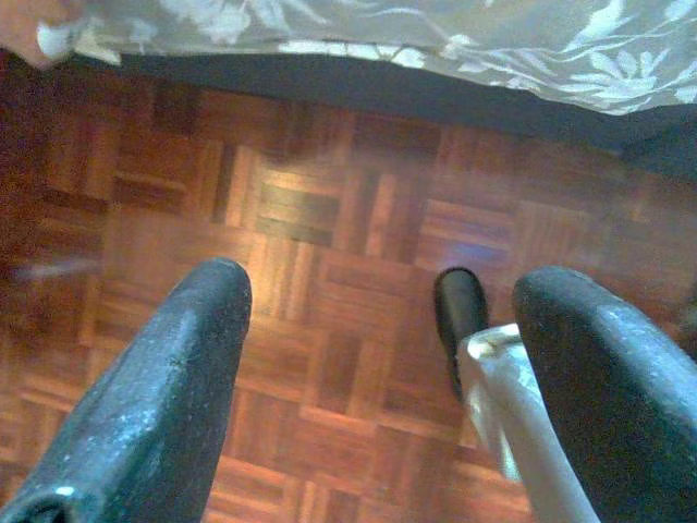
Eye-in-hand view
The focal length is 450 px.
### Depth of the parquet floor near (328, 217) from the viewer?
670 mm

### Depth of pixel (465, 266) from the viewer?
652 mm

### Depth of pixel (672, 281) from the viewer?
620 mm

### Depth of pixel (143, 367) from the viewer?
60 mm

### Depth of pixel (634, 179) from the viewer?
614 mm

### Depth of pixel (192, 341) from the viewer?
66 mm

